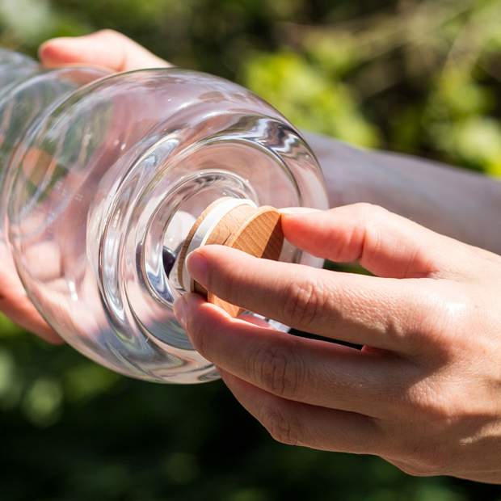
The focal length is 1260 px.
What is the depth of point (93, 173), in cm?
37.9
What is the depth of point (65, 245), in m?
0.379
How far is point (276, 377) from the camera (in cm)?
32.3
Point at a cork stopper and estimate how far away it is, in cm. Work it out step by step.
Location: (233, 235)
Opposite edges: (178, 280), (273, 207)
Size in pixels = √((273 - 178)² + (280 - 207)²) = 120 px
True size ≈ 3.3 cm
Distance = focal length × true size / size in pixels = 1260 × 3.3 / 120 = 34.6 cm
